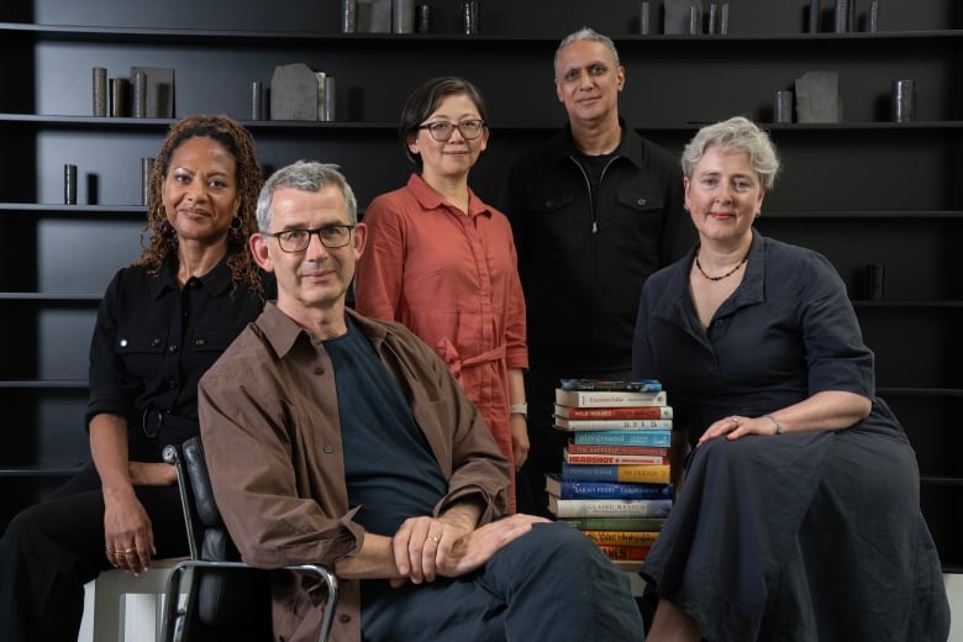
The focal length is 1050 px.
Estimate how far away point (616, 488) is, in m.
2.568
